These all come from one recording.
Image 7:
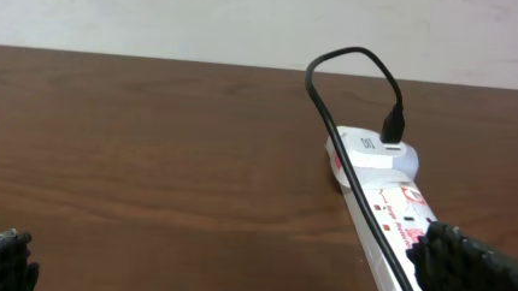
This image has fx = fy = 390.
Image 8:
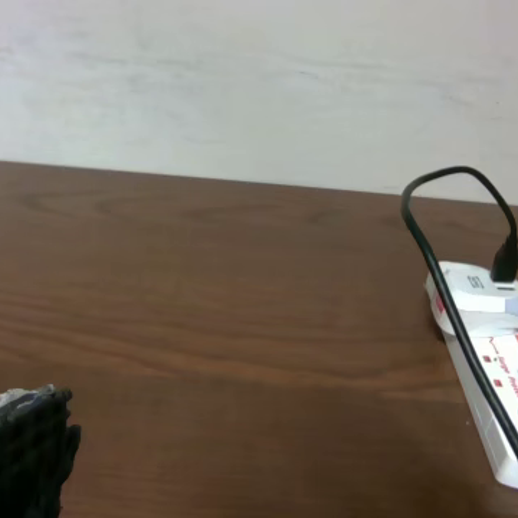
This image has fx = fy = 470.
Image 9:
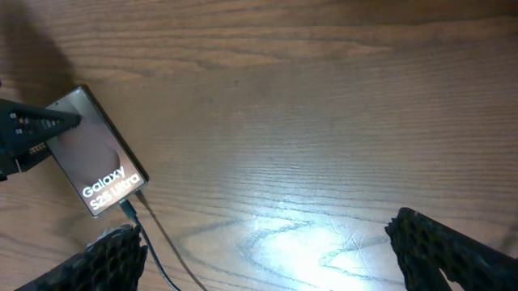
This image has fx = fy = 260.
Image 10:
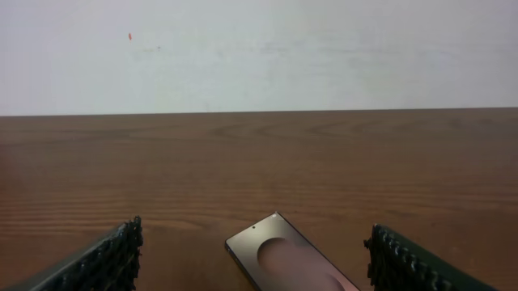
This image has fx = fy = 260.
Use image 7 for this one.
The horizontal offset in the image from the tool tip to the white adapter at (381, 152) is 15.4 cm right.
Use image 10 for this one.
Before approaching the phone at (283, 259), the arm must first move 2.4 cm right and 15.5 cm down.
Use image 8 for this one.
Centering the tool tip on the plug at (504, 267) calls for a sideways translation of 16.8 cm right.
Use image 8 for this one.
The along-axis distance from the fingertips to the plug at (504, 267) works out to 26.3 cm.
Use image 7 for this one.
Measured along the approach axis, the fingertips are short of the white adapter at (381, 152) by 25.0 cm.
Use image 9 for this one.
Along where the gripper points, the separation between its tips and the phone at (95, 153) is 24.2 cm.
